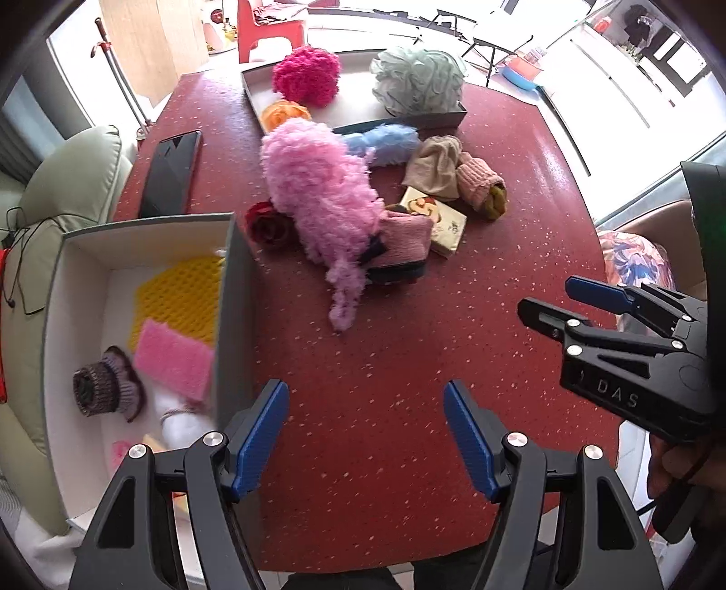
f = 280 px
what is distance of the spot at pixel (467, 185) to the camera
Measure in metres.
0.275 m
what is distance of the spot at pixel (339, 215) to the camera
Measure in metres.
0.214 m
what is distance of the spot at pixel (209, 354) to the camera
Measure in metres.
0.173 m
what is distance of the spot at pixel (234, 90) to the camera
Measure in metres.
0.304 m
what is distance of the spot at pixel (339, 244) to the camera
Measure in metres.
0.222 m
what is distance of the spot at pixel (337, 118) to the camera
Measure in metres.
0.306 m
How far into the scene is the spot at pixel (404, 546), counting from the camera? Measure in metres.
0.215 m
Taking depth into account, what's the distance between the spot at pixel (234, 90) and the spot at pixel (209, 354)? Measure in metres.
0.410 m
